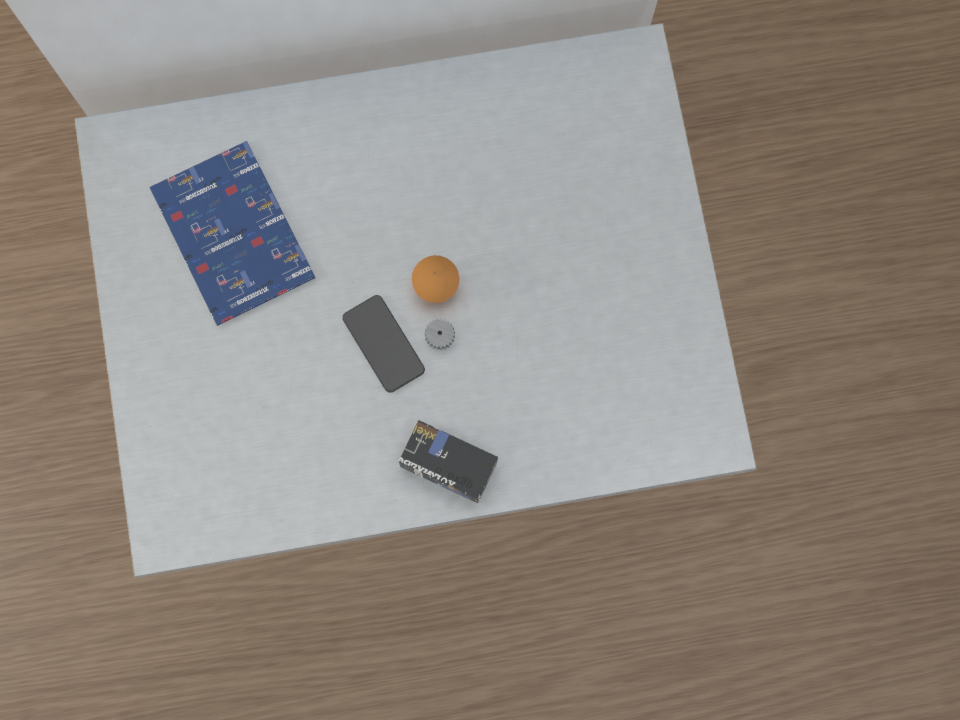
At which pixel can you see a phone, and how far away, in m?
[383, 343], 2.316 m

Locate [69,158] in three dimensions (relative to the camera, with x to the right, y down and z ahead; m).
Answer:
(-0.913, -0.448, 3.350)

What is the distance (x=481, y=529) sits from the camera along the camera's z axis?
10.503 ft

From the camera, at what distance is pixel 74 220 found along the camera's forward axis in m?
3.323

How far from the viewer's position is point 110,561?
3182 millimetres

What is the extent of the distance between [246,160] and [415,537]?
1.103 metres

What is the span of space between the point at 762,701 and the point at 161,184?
166.3 centimetres

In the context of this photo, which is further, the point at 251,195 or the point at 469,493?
the point at 251,195

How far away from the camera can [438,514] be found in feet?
7.465

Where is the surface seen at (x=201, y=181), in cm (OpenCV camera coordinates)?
(-43.7, -28.0, 236.1)

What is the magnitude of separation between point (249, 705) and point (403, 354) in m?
1.150

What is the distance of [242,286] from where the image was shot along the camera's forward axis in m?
2.329

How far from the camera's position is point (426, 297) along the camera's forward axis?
2292 millimetres

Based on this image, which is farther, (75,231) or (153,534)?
(75,231)

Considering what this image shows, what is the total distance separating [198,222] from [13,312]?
110.4 centimetres

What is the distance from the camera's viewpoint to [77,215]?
3325mm

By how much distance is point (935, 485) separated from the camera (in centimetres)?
322.7

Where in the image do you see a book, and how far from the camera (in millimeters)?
(232,233), 2345 millimeters
